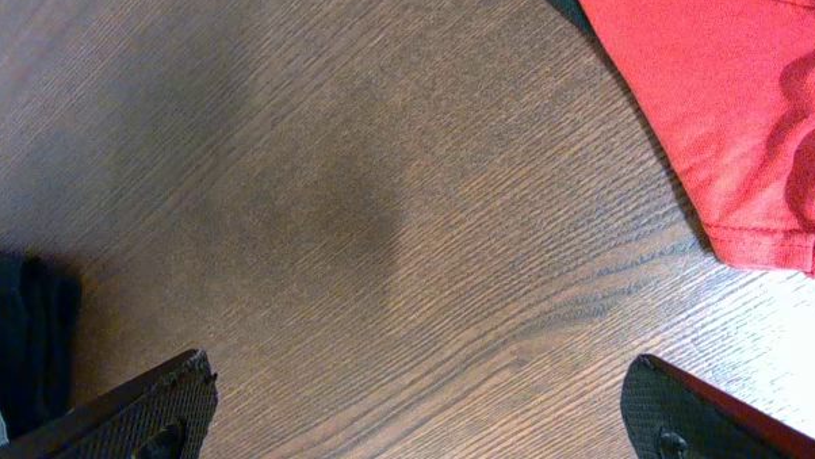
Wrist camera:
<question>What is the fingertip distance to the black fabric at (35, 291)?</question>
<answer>303mm.</answer>
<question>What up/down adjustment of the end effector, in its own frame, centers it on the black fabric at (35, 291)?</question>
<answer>Down: 89mm.</answer>
